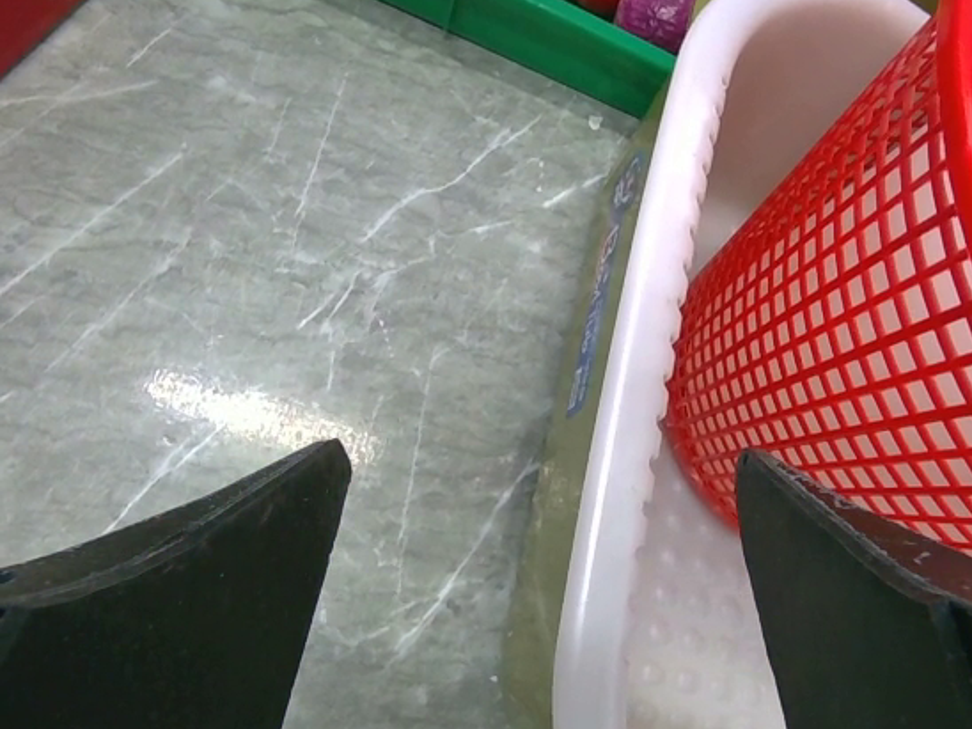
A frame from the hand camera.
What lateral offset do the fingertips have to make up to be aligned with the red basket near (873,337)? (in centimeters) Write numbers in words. right: nine centimetres
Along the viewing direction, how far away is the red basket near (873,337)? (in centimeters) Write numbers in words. nineteen centimetres
